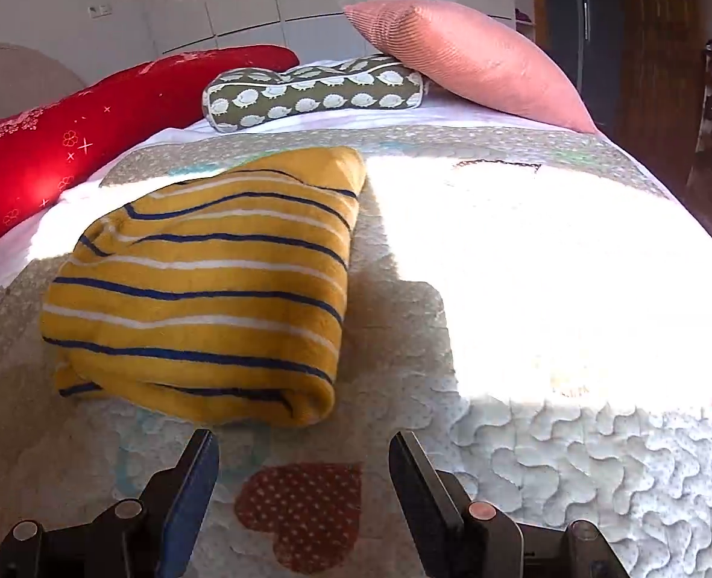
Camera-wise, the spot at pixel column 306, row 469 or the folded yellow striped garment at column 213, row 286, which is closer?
the spot at pixel column 306, row 469

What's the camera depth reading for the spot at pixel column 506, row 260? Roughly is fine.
about 27 cm

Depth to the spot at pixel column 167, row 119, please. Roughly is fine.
about 67 cm

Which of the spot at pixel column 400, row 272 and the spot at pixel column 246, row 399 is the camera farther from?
the spot at pixel column 400, row 272

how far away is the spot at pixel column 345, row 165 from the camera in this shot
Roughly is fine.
about 30 cm

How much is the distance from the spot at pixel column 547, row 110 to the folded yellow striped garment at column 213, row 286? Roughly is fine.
about 64 cm

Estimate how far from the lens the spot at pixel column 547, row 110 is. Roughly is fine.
about 54 cm

